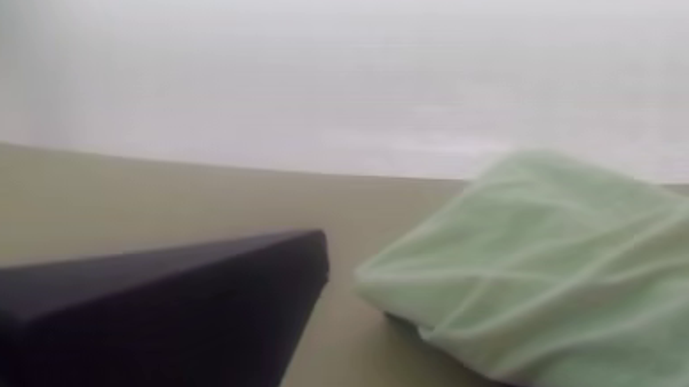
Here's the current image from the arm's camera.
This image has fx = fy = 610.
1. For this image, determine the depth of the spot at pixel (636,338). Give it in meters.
0.227 m
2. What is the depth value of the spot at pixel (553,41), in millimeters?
600 mm
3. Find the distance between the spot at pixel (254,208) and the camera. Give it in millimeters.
531 mm
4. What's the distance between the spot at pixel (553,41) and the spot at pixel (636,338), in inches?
17.5 in
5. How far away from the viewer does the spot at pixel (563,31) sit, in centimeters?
59.2 cm
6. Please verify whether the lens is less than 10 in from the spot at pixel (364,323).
no
